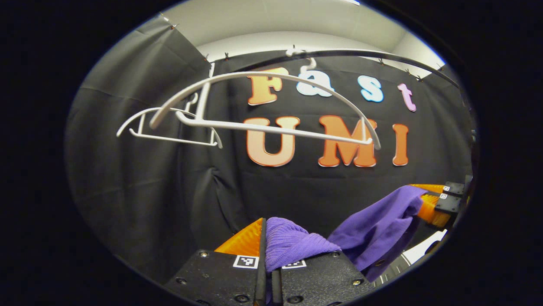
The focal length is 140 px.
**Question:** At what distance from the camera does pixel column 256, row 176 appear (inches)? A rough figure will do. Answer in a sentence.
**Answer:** Along the camera's viewing axis, pixel column 256, row 176 is 32 in out.

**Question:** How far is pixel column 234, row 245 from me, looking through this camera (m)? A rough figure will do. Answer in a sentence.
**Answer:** Pixel column 234, row 245 lies at roughly 0.08 m from the camera.

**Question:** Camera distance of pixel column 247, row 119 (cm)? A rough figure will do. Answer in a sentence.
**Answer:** Pixel column 247, row 119 appears at a camera distance of 81 cm.

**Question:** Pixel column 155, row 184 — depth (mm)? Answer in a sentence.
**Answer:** Looking through the camera, pixel column 155, row 184 is about 424 mm away.

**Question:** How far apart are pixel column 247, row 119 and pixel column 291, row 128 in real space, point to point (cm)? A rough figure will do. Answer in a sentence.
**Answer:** Measured point to point, pixel column 247, row 119 and pixel column 291, row 128 are 28 cm apart.

